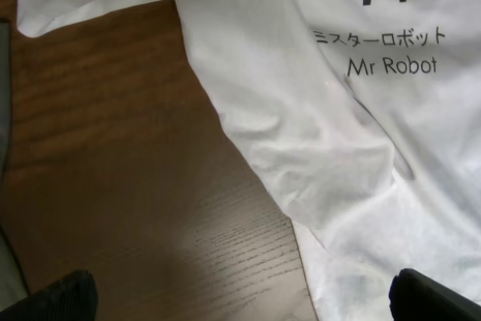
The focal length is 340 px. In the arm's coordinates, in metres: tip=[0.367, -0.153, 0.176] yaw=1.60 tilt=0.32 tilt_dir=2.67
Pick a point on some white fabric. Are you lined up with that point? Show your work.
White fabric: pixel (423, 183)
Spot straight below the gripper: (208, 169)
Gap right in the picture ≈ 0.196 m
Gap up in the picture ≈ -0.016 m
Picture right, in the arm's axes = (cos(yaw), sin(yaw)) = (cos(1.60), sin(1.60)) = (-0.029, 1.000)
Picture up, in the arm's axes = (-sin(yaw), cos(yaw)) = (-1.000, -0.029)
Move = gap right * picture right + gap up * picture up = 0.196 * (-0.029, 1.000) + (-0.016) * (-1.000, -0.029) = (0.010, 0.196) m
Goal = tip + move = (0.367, -0.153) + (0.010, 0.196) = (0.377, 0.043) m
Distance to move = sqrt(0.010^2 + 0.196^2) = 0.196 m
Lined up (within 0.02 m)? 0.196 >= 0.02, so no
